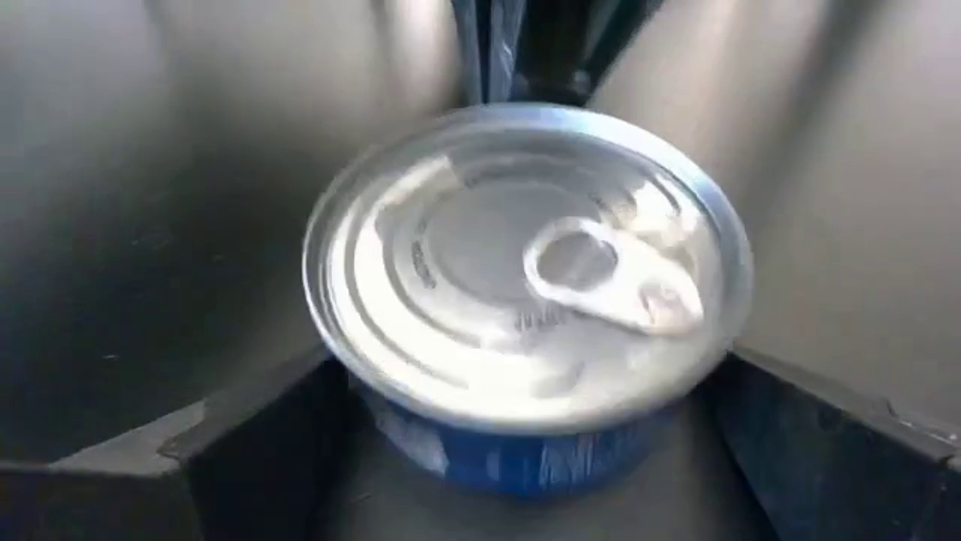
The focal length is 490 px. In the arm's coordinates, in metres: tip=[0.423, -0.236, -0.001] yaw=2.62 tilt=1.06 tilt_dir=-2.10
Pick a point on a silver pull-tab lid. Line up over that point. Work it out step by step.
Silver pull-tab lid: pixel (526, 286)
Spot straight below the gripper: (529, 359)
Error right in the picture: about -0.003 m
Error up in the picture: about -0.004 m
Picture right, in the arm's axes = (cos(yaw), sin(yaw)) = (cos(2.62), sin(2.62)) = (-0.867, 0.498)
Picture up, in the arm's axes = (-sin(yaw), cos(yaw)) = (-0.498, -0.867)
Move = error right * picture right + error up * picture up = -0.003 * (-0.867, 0.498) + (-0.004) * (-0.498, -0.867) = (0.005, 0.002) m
Target = tip + move = (0.423, -0.236) + (0.005, 0.002) = (0.428, -0.234) m
Length of the move = sqrt(0.005^2 + 0.002^2) = 0.005 m
Lined up already (within 0.02 m)? 0.005 < 0.02, so yes
